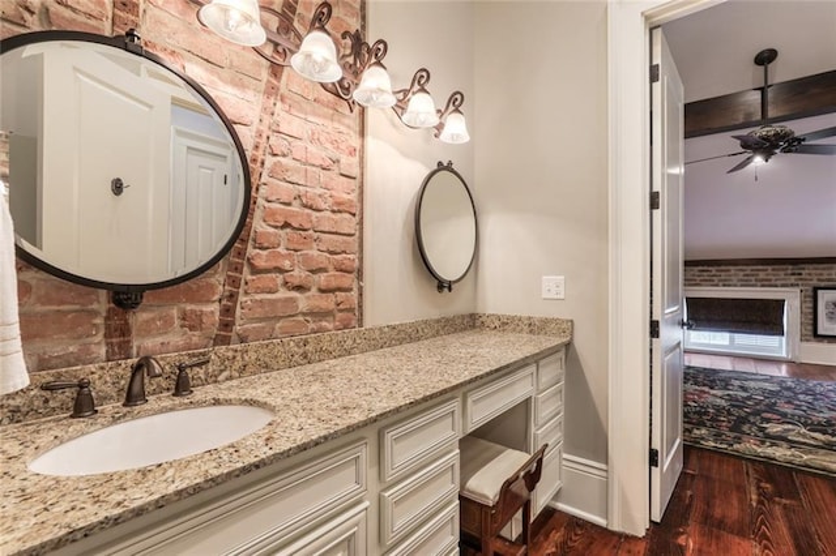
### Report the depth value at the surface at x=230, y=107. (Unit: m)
1.24m from the camera.

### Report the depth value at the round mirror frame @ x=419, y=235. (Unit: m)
1.77m from the camera.

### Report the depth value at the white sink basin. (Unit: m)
1.00m from the camera.

